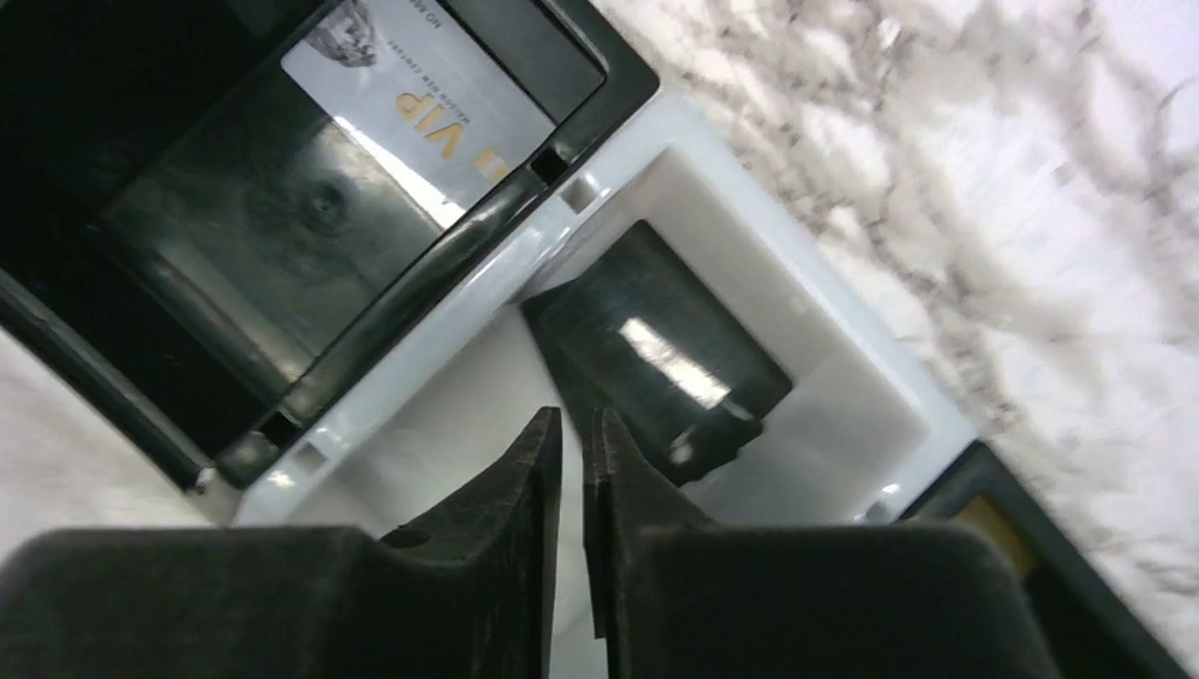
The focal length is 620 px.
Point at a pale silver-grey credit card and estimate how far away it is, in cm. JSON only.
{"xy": [389, 64], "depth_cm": 21.2}
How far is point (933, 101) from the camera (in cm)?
23.4
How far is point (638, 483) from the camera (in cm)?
9.6
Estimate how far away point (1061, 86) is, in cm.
23.9
